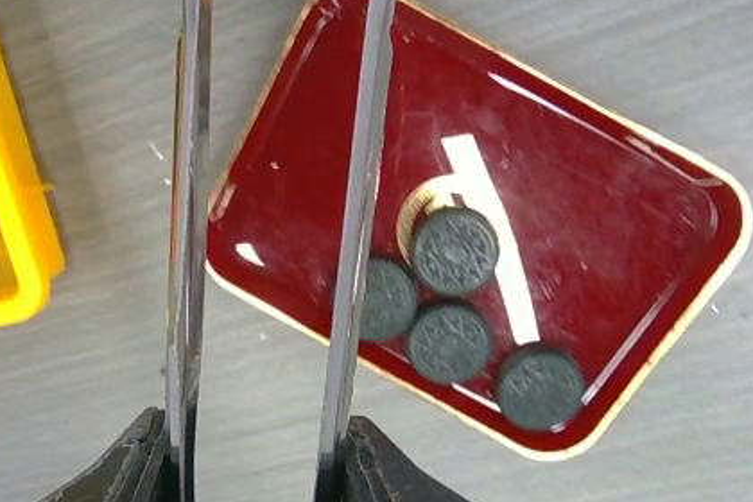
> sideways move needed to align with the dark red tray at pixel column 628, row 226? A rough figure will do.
Right 18 cm
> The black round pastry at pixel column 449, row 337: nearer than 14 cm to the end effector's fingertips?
No
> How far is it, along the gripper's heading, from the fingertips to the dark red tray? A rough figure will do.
18 cm
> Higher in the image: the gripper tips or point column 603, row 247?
Point column 603, row 247
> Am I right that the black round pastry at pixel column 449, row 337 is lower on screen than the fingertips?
No
